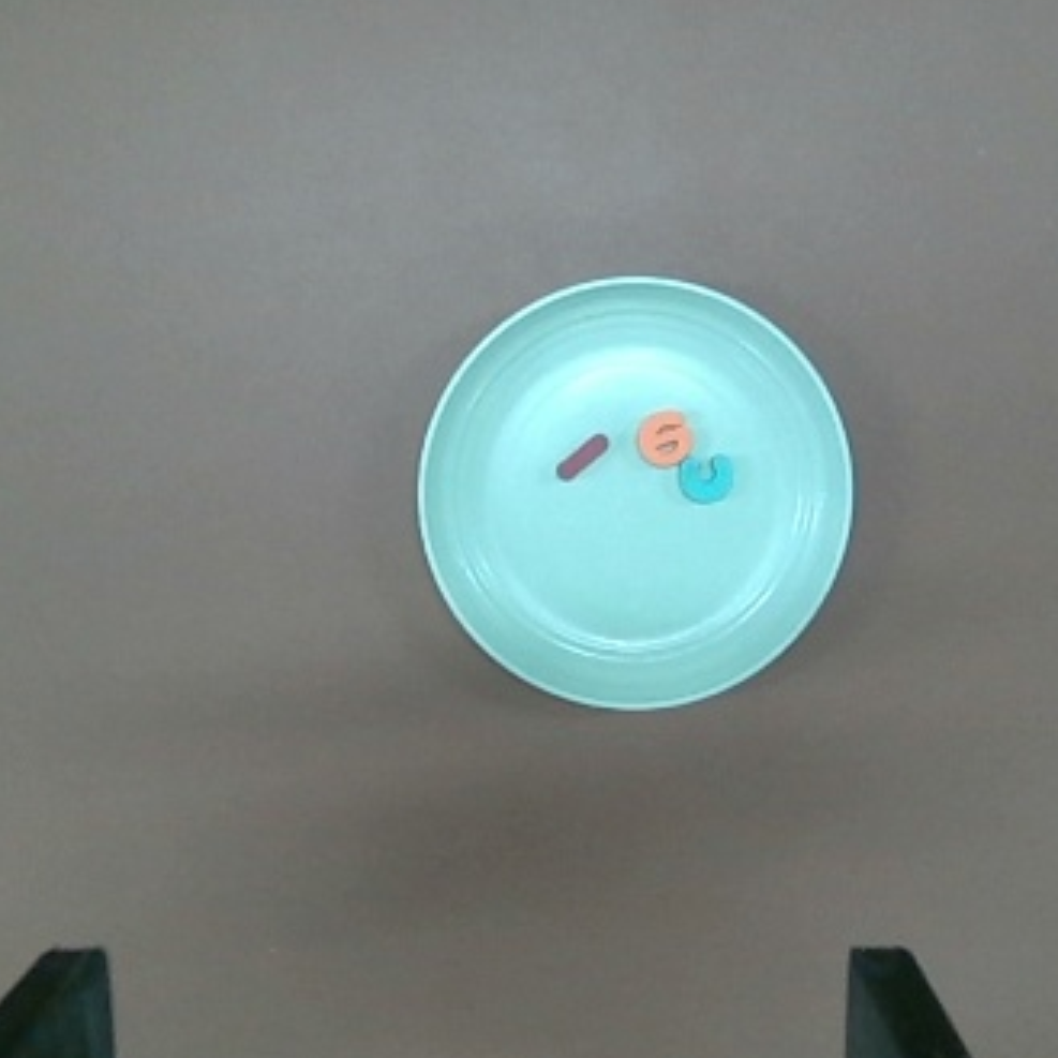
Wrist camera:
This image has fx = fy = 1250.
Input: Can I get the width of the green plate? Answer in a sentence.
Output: I'd put it at 19.7 cm.
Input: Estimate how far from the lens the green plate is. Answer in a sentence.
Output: Its depth is about 58.8 cm.
